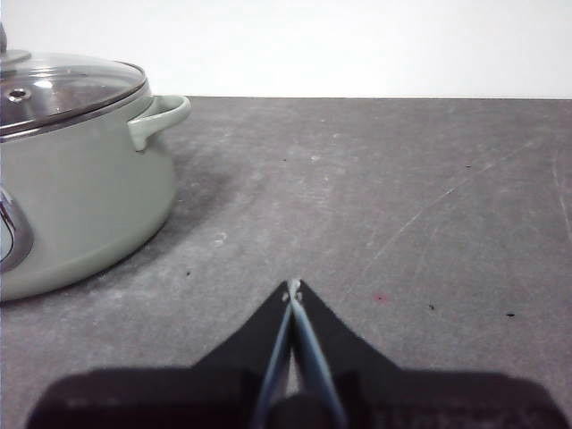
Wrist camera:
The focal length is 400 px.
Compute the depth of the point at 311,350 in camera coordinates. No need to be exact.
approx. 9 cm
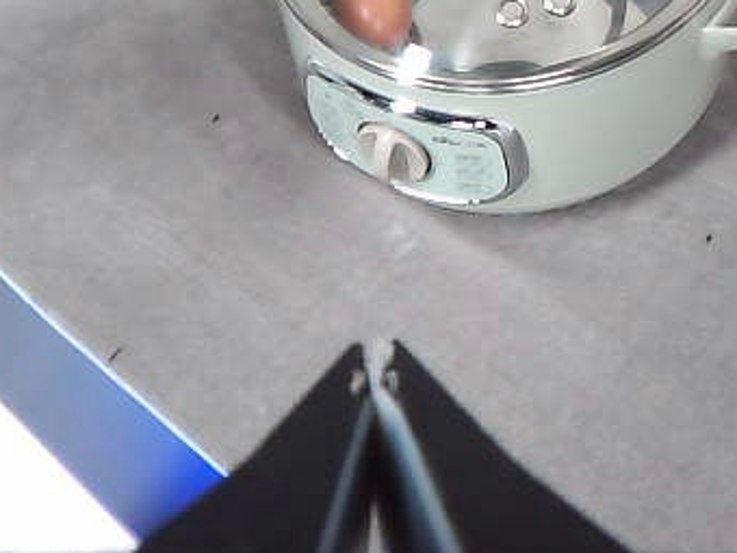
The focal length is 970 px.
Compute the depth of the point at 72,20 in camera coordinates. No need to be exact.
approx. 65 cm
